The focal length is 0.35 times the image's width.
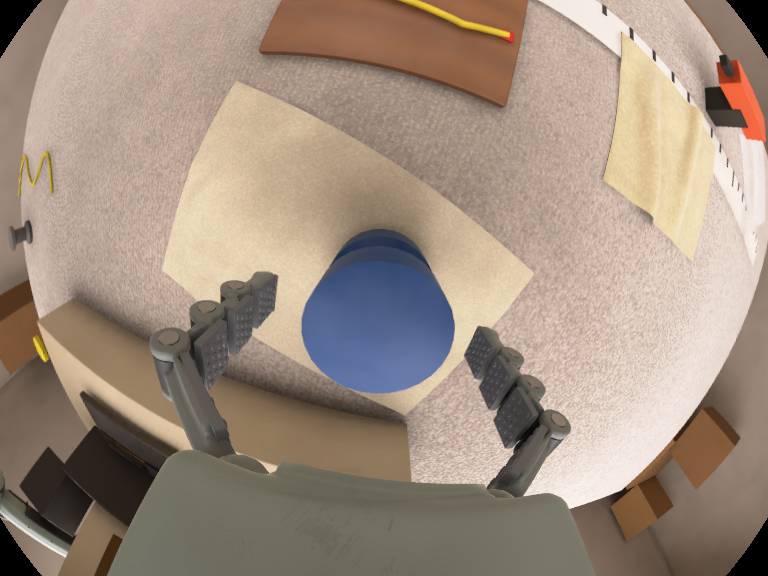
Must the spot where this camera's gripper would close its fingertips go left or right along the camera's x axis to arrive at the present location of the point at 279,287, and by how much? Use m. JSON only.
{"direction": "left", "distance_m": 0.077}

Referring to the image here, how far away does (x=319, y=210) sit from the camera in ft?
0.58

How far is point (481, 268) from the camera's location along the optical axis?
0.19 m

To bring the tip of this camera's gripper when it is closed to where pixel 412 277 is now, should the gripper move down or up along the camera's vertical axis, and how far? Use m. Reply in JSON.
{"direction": "up", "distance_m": 0.021}

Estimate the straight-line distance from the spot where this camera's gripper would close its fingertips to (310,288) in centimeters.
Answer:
7.4

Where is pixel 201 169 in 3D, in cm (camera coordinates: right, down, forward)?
(-14.2, -9.2, 16.2)

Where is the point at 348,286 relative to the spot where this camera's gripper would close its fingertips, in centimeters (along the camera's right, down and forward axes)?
(-1.0, -1.8, -3.9)

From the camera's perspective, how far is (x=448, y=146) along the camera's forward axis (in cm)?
16.1

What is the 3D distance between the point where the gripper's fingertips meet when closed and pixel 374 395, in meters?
0.12

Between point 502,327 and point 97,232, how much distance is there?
436 millimetres

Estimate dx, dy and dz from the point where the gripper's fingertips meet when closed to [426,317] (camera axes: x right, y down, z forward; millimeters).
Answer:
(23, -4, -33)

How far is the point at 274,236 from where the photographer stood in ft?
0.60

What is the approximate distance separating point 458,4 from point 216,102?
0.19 metres

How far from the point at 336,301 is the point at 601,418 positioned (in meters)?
0.42

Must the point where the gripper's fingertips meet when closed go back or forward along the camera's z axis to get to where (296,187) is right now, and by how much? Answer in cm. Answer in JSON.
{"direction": "forward", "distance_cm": 2.2}

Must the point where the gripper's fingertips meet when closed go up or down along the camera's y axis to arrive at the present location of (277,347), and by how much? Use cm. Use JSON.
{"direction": "down", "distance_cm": 3.5}

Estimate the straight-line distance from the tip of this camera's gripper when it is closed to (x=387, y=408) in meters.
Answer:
0.14

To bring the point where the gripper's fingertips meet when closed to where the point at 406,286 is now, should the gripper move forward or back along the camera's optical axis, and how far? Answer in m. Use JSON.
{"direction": "back", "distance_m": 0.039}

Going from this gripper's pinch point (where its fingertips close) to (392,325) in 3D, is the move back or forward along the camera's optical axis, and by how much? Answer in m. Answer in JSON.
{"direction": "back", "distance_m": 0.032}

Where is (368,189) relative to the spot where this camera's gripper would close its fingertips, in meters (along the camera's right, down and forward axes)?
(-0.006, -0.083, 0.024)
